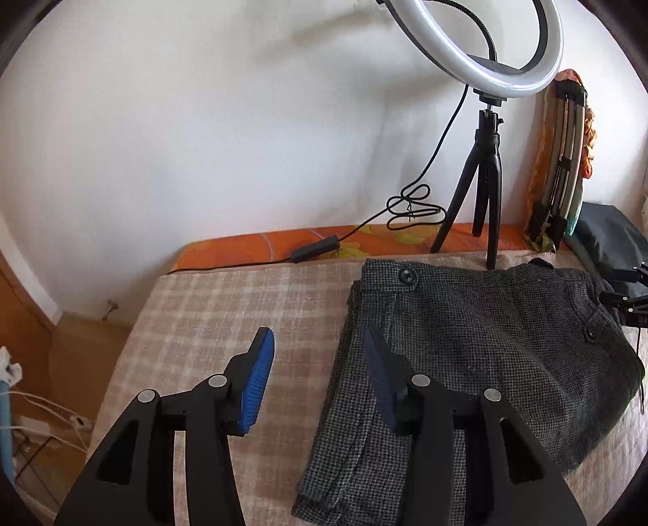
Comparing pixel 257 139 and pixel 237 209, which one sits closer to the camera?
pixel 257 139

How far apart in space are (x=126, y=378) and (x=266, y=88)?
420 millimetres

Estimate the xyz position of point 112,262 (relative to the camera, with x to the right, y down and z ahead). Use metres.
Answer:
(-0.557, -0.016, 0.500)

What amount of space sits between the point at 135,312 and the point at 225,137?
680mm

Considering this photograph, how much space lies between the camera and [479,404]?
0.061 metres

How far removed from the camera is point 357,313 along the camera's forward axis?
25.0cm

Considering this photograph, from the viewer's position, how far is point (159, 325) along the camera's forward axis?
0.287m

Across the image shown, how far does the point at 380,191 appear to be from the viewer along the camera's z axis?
35.9 cm

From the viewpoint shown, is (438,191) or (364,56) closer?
(364,56)

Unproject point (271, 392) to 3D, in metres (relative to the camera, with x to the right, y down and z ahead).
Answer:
(-0.045, 0.116, 0.211)

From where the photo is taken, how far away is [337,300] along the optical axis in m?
0.283

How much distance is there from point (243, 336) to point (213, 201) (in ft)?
0.790

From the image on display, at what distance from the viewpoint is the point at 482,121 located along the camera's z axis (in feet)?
0.665

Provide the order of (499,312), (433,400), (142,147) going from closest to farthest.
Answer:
(433,400)
(499,312)
(142,147)

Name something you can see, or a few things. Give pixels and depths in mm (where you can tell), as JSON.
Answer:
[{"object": "black tripod", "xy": [486, 190]}, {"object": "grey houndstooth pants", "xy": [466, 344], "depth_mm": 186}, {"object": "beige checked bedspread", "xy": [227, 316], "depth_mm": 288}]

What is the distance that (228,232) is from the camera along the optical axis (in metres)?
0.426

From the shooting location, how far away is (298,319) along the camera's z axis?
0.270 meters

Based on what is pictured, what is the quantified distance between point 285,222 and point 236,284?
14.0cm
